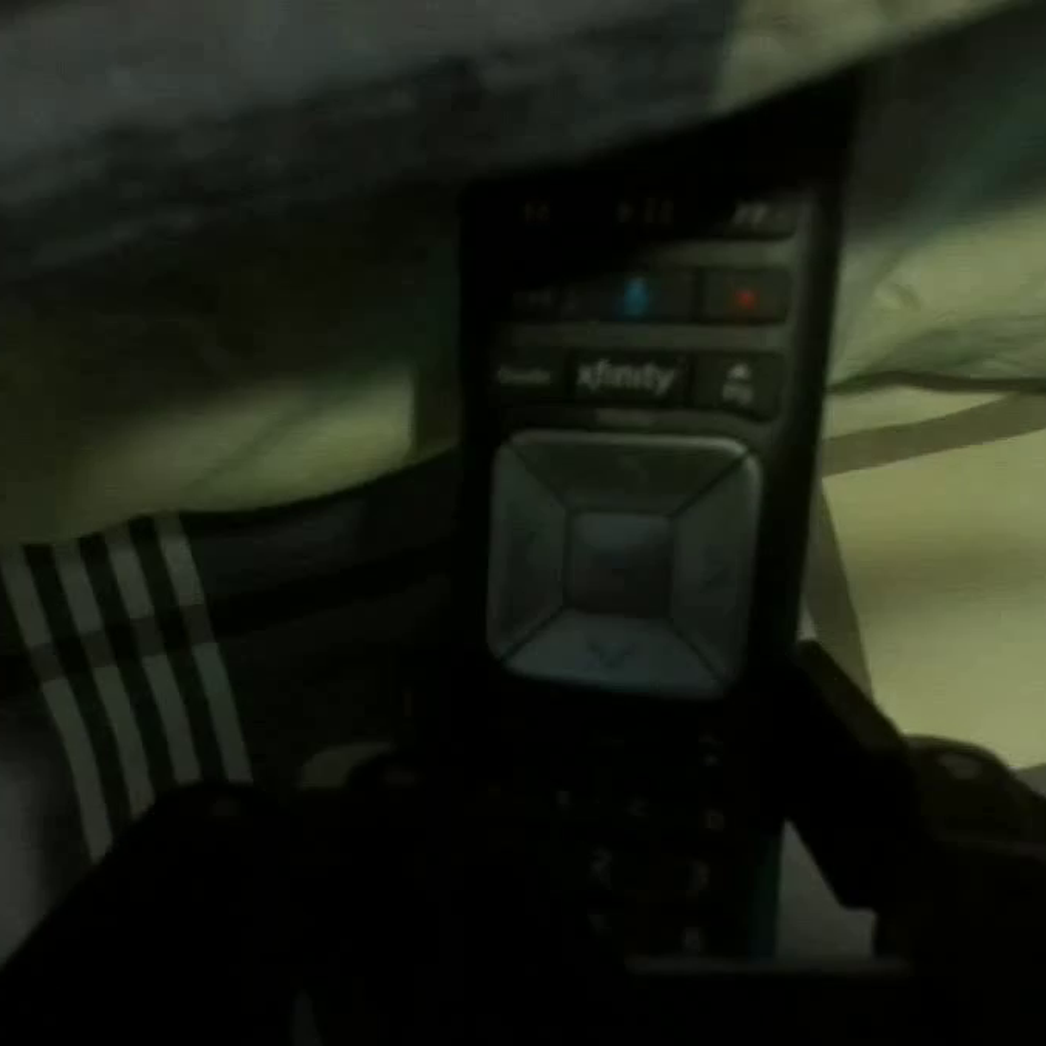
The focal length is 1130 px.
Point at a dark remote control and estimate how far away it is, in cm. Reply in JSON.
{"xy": [652, 252], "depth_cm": 12.8}
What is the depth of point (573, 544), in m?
0.138
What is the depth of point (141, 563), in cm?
23.5
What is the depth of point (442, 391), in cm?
19.4
